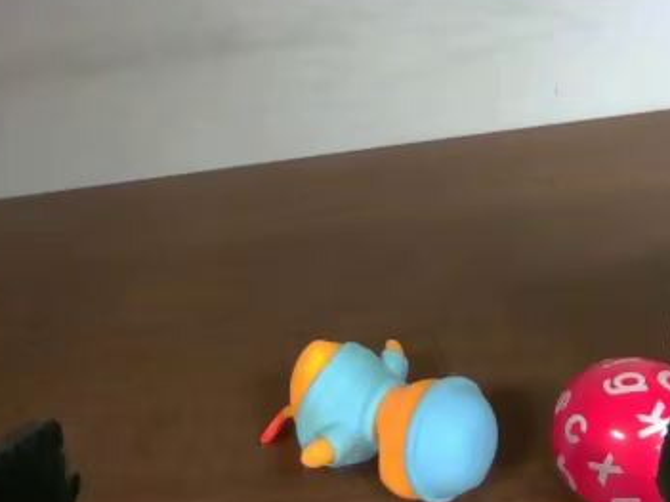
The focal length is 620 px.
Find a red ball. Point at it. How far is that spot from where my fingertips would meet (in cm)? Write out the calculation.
Where the fingertips would meet: pixel (367, 448), depth ≈ 9.5 cm
Red ball: pixel (619, 401), depth ≈ 23.8 cm
Ahead = object depth - fingertip depth = 23.8 - 9.5 = 14.3 cm
Right of the fingertips ≈ 9.6 cm
Down from the fingertips ≈ 3.3 cm
Total distance = sqrt(ahead^2 + right^2 + down^2) = sqrt(14.3^2 + 9.6^2 + 3.3^2) = 17.5 cm
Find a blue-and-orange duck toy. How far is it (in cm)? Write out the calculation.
Pixel: (363, 415)
Edge pixels: (292, 375), (487, 468)
Apparent size = sqrt((487 - 292)^2 + (468 - 375)^2) = 216 px
Real size ≈ 10.2 cm
Distance from the camera = focal length * real size / apparent size = 620 * 10.2 / 216 = 29.3 cm
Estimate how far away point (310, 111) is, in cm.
60.8
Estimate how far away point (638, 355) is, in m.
0.329
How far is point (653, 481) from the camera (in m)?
0.221
